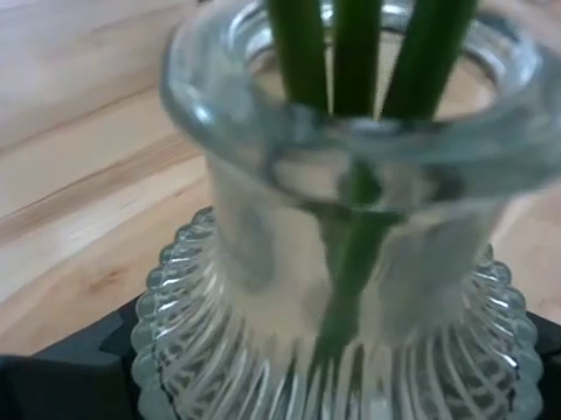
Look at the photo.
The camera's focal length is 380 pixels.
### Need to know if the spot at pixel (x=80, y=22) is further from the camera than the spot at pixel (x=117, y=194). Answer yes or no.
Yes.

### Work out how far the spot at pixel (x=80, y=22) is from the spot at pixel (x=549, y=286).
38.1 centimetres.

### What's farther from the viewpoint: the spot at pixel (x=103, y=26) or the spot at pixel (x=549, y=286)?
The spot at pixel (x=103, y=26).

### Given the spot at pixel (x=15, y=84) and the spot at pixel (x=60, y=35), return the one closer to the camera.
The spot at pixel (x=15, y=84).

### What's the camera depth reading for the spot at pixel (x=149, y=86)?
25.8 centimetres.

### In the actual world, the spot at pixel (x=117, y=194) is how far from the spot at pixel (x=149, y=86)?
10.0 centimetres.

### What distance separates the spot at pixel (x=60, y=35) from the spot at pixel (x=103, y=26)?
3.5 centimetres.

